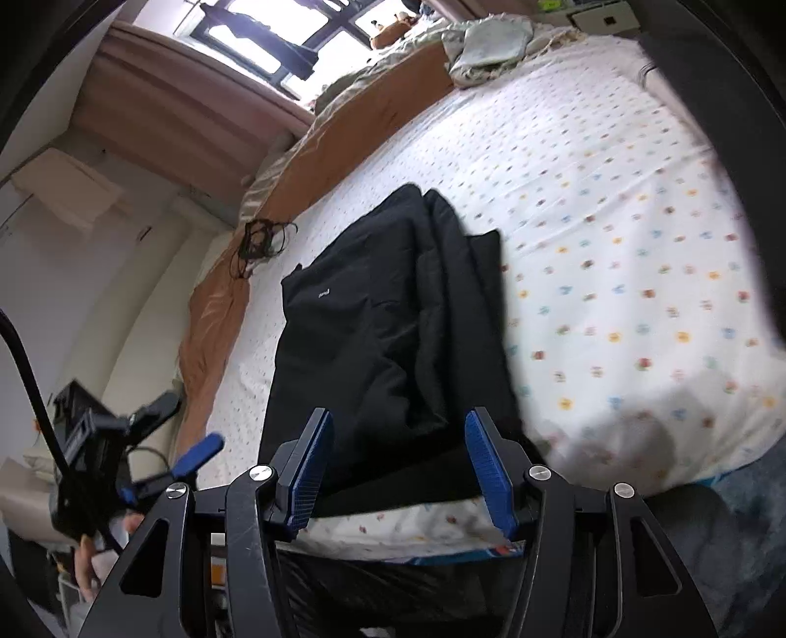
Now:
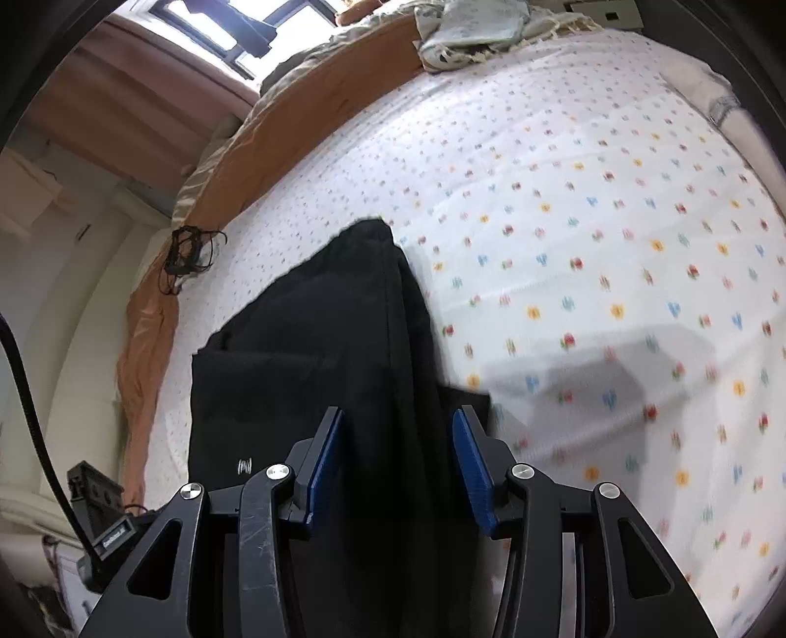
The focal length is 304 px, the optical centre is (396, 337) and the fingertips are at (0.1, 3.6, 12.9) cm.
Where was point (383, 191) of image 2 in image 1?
[434, 168]
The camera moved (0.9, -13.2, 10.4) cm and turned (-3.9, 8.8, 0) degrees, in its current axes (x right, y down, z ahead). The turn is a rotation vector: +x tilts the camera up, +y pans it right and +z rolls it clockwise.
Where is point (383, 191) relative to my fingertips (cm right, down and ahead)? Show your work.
In image 1: (434, 168)
Lens distortion: too large to triangulate
Depth ~ 28.7 cm
Right of the camera ~ -1.4 cm
Down from the camera ~ -15.1 cm
From the fingertips = (right, down, depth) - fingertips = (-1.4, -15.1, 28.7) - (0.1, 3.6, 12.9) = (-1.5, -18.7, 15.8) cm
Would the fingertips close on that exact spot? no
